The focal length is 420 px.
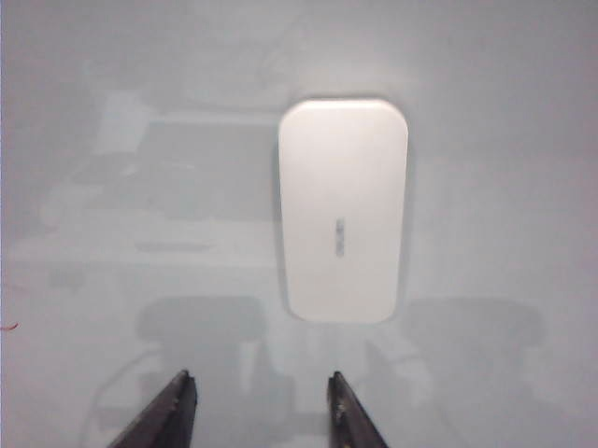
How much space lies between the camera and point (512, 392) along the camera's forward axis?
0.952 ft

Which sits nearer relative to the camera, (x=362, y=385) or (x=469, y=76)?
(x=469, y=76)

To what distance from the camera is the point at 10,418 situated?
1.102ft

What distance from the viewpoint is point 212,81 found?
0.693ft

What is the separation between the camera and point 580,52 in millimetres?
195

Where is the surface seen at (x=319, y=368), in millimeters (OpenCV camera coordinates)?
(10, 100, 292)

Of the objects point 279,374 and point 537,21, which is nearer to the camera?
point 537,21

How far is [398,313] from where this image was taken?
0.267 meters

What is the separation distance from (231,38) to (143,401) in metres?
0.264

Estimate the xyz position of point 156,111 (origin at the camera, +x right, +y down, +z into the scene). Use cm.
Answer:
(-7.6, -5.7, 22.0)

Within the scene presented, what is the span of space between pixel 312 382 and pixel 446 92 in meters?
0.207

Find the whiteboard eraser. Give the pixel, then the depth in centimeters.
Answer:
[343,210], 21.4 centimeters

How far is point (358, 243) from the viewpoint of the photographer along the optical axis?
224mm

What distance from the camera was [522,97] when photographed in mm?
206

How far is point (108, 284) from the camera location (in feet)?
0.888

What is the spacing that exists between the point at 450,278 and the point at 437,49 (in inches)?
5.09

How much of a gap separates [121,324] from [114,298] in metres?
0.021
